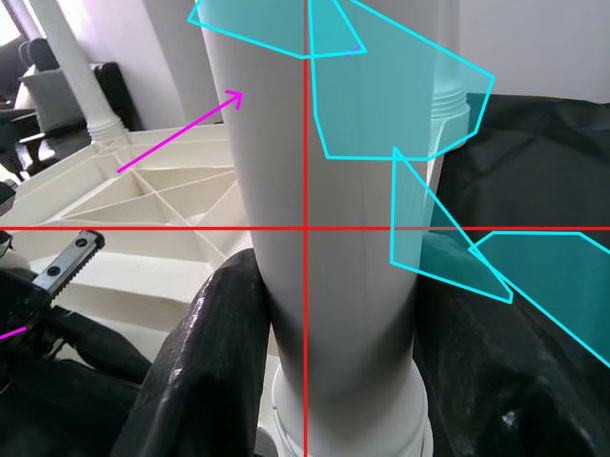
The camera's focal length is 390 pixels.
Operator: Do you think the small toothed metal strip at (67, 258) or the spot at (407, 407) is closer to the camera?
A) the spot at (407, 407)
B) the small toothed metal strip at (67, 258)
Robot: A) the spot at (407, 407)
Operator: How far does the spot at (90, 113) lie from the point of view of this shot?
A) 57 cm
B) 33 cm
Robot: A) 57 cm
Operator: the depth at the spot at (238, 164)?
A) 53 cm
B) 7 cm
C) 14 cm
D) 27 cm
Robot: B) 7 cm
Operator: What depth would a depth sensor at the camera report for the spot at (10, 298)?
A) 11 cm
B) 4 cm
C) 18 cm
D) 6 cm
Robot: C) 18 cm
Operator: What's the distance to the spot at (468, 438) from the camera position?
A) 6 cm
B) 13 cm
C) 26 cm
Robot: A) 6 cm
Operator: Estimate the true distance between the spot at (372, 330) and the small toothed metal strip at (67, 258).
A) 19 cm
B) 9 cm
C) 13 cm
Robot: A) 19 cm
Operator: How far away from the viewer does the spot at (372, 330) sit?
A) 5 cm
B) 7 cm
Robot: B) 7 cm
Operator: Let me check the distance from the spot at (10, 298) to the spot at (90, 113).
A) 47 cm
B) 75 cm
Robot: A) 47 cm
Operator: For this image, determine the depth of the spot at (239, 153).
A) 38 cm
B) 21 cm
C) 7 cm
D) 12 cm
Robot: C) 7 cm
